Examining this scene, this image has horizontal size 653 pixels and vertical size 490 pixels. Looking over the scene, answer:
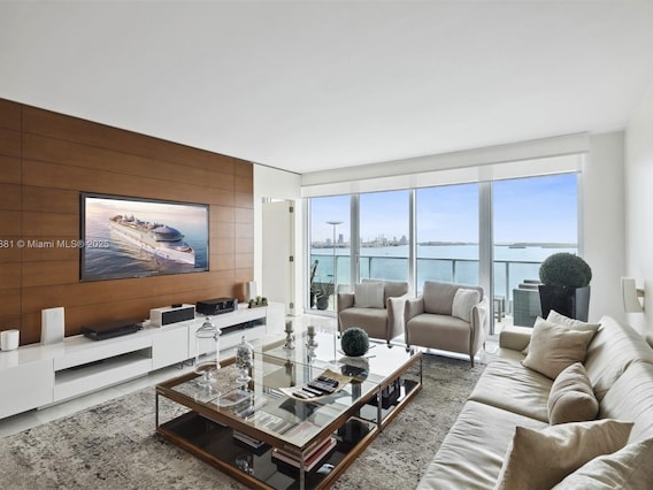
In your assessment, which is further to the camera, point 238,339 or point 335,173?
point 335,173

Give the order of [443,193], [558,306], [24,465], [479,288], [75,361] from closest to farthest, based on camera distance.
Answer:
[24,465] → [75,361] → [558,306] → [479,288] → [443,193]

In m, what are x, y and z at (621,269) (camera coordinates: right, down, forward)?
(3.25, 0.27, 3.84)

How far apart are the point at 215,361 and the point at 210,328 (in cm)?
26

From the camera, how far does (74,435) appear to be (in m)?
2.47

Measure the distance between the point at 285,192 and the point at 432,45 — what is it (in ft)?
13.2

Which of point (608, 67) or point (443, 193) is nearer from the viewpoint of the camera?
point (608, 67)

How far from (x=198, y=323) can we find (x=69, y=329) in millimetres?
1163

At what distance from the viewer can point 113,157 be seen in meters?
3.72

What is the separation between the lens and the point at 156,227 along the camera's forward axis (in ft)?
13.4

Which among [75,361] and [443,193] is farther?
[443,193]

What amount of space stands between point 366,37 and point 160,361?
11.1ft

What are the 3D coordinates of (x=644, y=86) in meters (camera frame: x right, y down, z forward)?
(2.55, -1.27, 2.79)

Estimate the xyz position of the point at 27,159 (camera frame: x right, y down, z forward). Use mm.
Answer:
(-2630, -753, 3111)

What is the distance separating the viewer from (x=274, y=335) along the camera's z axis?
193 inches

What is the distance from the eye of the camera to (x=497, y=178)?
4.57 metres

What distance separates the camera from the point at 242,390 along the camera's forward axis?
239 centimetres

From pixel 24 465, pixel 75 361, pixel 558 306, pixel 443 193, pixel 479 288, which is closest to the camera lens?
pixel 24 465

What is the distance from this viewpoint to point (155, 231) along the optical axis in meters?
4.07

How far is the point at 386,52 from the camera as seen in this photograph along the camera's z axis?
7.42ft

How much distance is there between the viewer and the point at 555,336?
98.6 inches

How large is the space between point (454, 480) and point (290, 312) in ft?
16.5

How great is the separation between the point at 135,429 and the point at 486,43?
3.51 m
